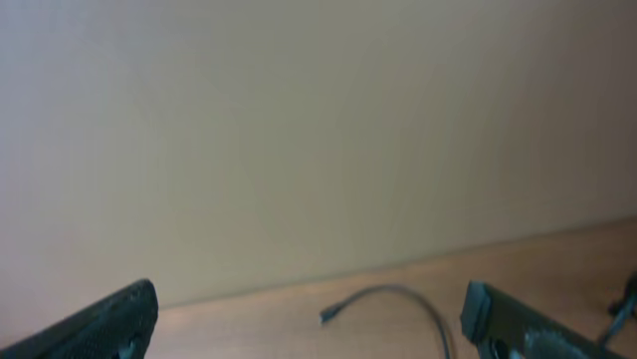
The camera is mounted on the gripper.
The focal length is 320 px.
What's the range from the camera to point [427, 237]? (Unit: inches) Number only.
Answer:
20.8
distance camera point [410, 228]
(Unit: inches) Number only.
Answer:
20.5
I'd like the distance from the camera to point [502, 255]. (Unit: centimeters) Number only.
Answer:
50.3
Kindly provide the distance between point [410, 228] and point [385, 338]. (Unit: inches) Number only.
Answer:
6.6
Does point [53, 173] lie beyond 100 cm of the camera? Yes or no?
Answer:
No.
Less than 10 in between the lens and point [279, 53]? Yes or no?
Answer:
No.
